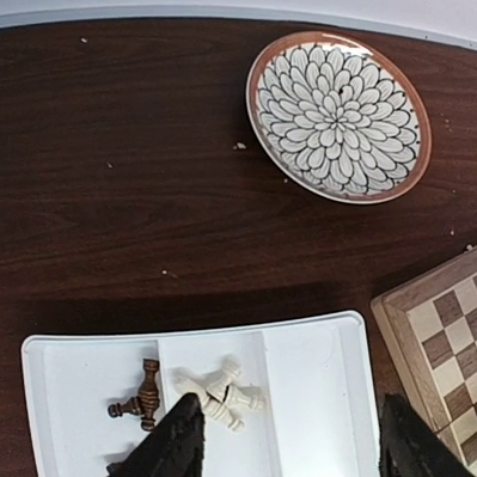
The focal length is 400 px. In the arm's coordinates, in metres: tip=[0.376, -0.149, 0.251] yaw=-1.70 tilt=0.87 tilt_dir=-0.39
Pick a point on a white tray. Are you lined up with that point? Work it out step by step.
White tray: pixel (317, 429)
Spot straight below the gripper: (206, 379)
Gap right in the picture ≈ 0.096 m
Gap up in the picture ≈ -0.044 m
Picture right, in the arm's axes = (cos(yaw), sin(yaw)) = (cos(-1.70), sin(-1.70)) = (-0.129, -0.992)
Picture up, in the arm's axes = (-sin(yaw), cos(yaw)) = (0.992, -0.129)
Move = gap right · picture right + gap up · picture up = 0.096 · (-0.129, -0.992) + (-0.044) · (0.992, -0.129) = (-0.056, -0.090) m
New position = tip + move = (0.376, -0.149) + (-0.056, -0.090) = (0.320, -0.239) m
Distance to move = √((-0.056)² + (-0.090)²) = 0.106 m
Lined up (within 0.02 m)? 0.106 ≥ 0.02, so no
